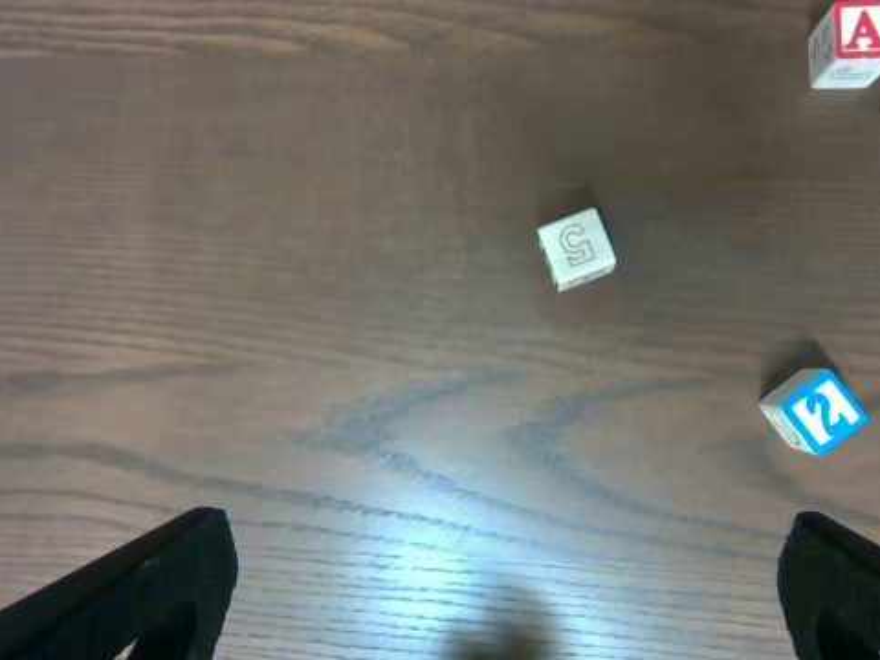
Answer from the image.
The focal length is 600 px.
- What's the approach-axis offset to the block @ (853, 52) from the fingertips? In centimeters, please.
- 24.2 cm or so.
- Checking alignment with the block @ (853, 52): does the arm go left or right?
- From what I can see, right.
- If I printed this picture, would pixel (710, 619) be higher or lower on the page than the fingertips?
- In the picture, pixel (710, 619) appears lower than the fingertips.
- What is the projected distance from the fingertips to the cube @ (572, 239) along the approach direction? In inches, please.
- Still 8.1 in.
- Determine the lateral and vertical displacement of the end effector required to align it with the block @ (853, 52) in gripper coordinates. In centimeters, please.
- Move the gripper 16.9 cm to the right and 6.8 cm up.
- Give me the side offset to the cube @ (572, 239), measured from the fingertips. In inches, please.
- Just about 1.4 in to the right.
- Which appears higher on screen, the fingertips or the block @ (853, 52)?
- In the picture, the block @ (853, 52) appears higher than the fingertips.
